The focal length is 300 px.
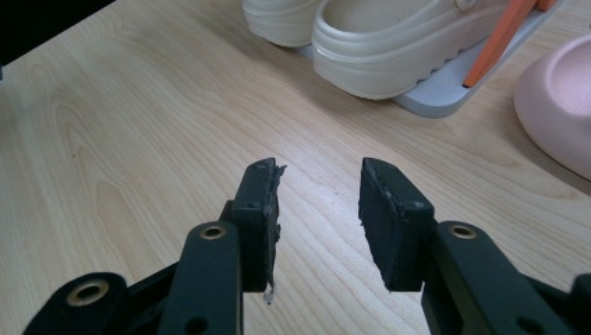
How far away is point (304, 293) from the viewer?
0.590 feet

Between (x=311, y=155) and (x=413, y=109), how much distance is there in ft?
0.280

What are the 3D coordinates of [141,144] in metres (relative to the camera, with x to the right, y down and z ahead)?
(-0.142, -0.021, 0.279)

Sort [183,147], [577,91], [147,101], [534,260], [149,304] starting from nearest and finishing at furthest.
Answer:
1. [149,304]
2. [534,260]
3. [577,91]
4. [183,147]
5. [147,101]

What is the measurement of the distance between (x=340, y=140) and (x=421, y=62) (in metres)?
0.079

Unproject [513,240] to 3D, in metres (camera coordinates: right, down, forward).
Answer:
(0.125, 0.042, 0.171)

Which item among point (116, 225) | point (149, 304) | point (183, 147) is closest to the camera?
point (149, 304)

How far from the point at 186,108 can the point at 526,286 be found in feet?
0.954

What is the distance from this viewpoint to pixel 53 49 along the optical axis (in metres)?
0.417

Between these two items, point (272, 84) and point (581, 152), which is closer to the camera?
point (581, 152)

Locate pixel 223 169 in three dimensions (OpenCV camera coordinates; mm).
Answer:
(-57, 2, 243)

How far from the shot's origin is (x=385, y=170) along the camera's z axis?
9.3cm

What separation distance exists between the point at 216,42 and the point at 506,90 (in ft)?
0.940

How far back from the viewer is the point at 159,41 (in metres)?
0.371

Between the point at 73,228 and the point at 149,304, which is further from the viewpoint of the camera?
the point at 73,228

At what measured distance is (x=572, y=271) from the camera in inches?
6.22

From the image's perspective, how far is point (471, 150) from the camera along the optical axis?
0.680ft

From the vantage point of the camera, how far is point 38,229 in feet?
0.819

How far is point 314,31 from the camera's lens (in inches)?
8.61

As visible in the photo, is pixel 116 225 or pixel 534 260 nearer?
pixel 534 260

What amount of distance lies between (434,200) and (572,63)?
11.8 centimetres

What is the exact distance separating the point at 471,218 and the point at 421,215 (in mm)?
135

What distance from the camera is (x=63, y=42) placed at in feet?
1.386
